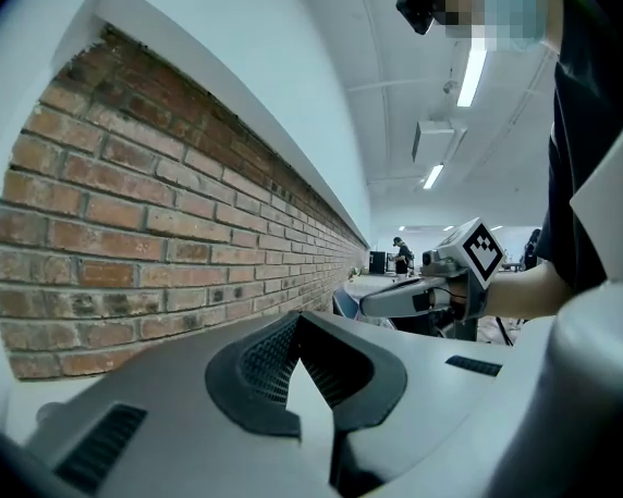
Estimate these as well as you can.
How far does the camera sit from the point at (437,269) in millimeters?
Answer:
192 millimetres
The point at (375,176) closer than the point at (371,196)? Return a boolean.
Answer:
true
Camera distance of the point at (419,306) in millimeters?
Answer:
166 millimetres
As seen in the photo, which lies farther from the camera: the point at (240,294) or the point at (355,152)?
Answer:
the point at (355,152)
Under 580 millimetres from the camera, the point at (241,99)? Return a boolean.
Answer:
true
